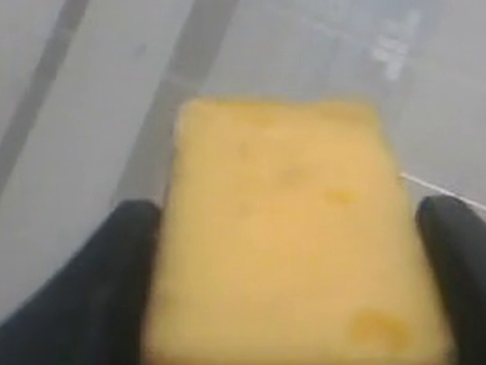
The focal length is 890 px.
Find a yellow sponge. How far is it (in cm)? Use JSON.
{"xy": [292, 320], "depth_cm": 9.2}
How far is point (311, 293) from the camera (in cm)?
9.5
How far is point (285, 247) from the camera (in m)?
0.101
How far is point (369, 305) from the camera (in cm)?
9.4
